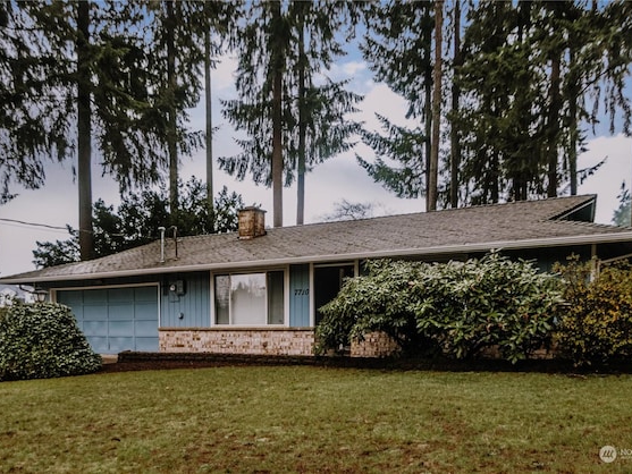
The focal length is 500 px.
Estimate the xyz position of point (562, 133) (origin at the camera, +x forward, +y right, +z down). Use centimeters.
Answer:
(1426, 709, -299)

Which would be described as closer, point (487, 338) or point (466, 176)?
point (487, 338)

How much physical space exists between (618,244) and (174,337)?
31.8 feet

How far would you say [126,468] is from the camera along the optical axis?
3.74 m

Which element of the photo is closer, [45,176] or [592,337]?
[592,337]

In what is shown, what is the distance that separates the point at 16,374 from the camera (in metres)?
8.89

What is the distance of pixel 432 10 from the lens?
19.0m

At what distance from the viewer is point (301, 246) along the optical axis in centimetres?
1152

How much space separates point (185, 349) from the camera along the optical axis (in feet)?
38.6

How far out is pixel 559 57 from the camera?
14614 mm

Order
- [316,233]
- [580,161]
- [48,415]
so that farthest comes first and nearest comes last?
[580,161] → [316,233] → [48,415]

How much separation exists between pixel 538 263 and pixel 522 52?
8.39 metres

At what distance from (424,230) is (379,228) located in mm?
1517

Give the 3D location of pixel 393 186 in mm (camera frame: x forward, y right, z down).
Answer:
(20272, 3155, -2062)

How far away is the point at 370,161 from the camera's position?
20436 millimetres

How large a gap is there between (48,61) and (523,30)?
15.3 meters

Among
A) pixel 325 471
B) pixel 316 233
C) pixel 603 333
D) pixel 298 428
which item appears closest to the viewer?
pixel 325 471

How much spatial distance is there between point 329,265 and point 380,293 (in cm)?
231

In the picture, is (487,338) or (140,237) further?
(140,237)

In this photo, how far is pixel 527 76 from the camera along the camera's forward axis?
14412mm

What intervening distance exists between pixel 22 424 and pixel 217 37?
17949mm

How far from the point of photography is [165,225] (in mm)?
18813

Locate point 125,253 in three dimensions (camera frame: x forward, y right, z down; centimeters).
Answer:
(1531, -585, 51)
